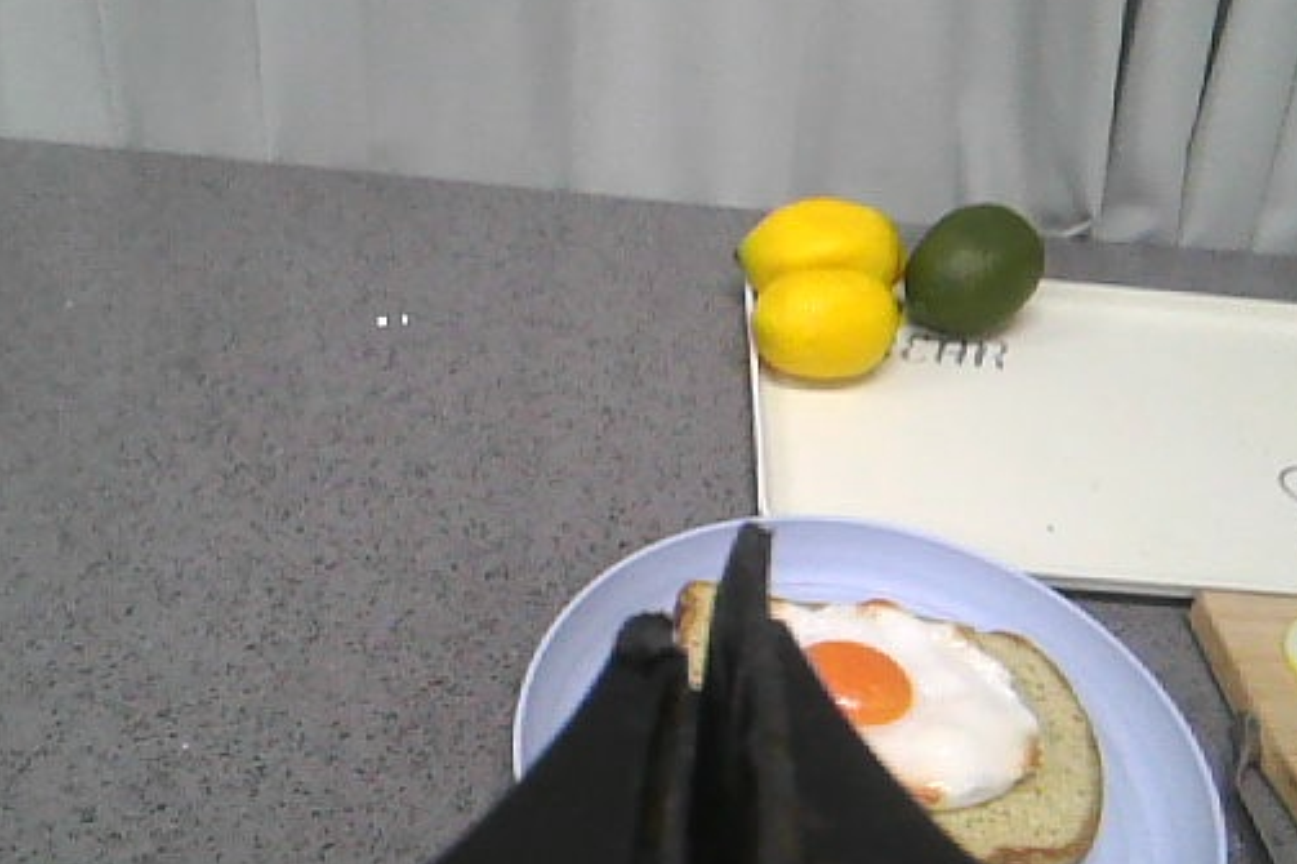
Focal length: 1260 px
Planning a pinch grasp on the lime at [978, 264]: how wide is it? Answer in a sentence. The real width of the lime at [978, 264] is roughly 7.7 cm.
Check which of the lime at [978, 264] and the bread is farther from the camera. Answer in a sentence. Of the lime at [978, 264] and the bread, the one farther from the camera is the lime.
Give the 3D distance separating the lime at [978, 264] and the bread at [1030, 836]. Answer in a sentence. Taking depth into account, the lime at [978, 264] and the bread at [1030, 836] are 34.0 cm apart.
